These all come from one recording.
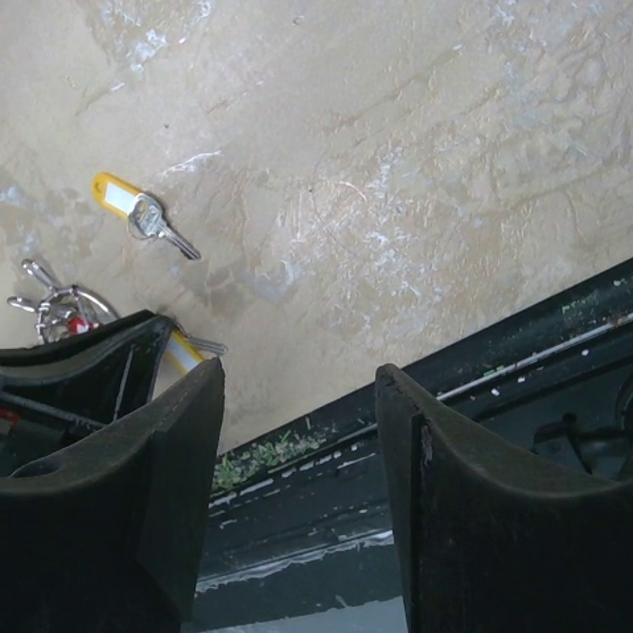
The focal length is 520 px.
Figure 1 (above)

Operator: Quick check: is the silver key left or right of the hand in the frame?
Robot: left
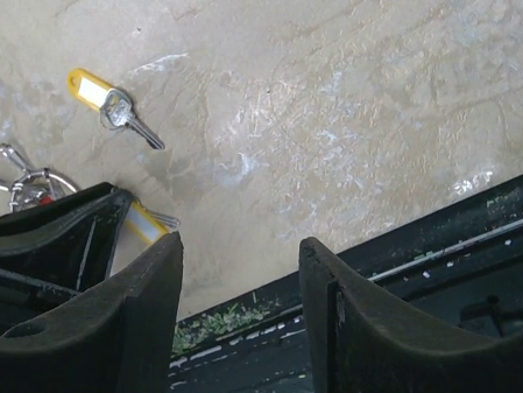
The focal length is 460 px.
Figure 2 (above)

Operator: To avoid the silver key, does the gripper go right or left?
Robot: right
